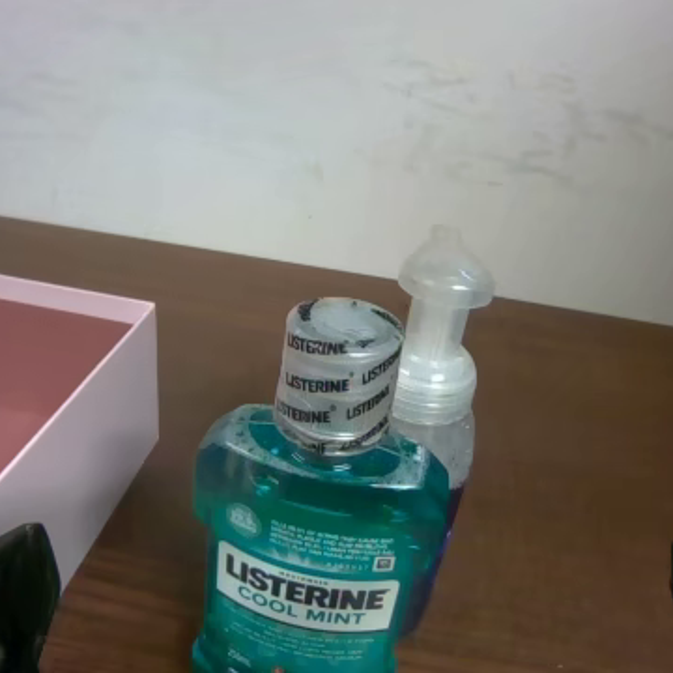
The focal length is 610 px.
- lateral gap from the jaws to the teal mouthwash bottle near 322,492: left 0.7 cm
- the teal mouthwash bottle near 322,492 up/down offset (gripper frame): down 3.4 cm
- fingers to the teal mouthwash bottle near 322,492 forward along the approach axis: 5.7 cm
